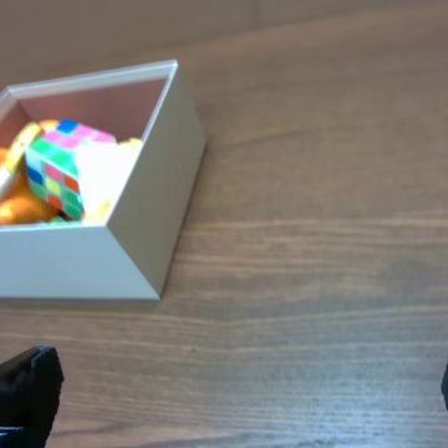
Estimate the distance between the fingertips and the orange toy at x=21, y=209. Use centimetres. Around 30.9 cm.
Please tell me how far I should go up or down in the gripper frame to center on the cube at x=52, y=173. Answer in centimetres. Down 2.8 cm.
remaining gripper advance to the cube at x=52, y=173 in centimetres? Around 24.0 cm.
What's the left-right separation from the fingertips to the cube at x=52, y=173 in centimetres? Left 15.8 cm.
